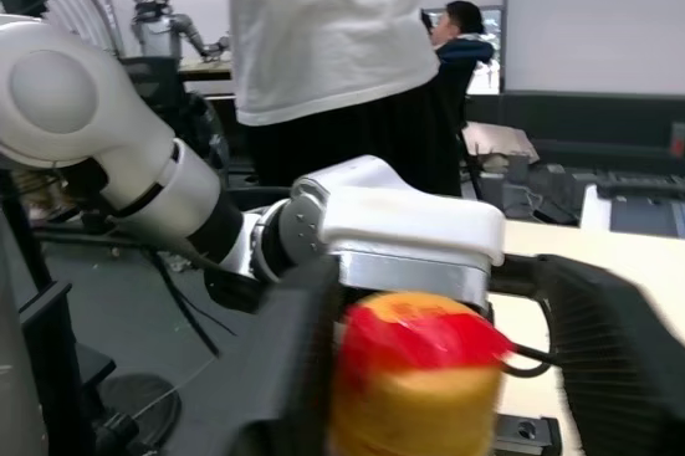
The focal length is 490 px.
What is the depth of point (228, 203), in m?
0.321
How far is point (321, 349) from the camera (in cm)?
8.3
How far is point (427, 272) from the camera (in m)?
0.111
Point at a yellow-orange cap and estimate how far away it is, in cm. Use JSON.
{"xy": [418, 405], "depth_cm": 7.3}
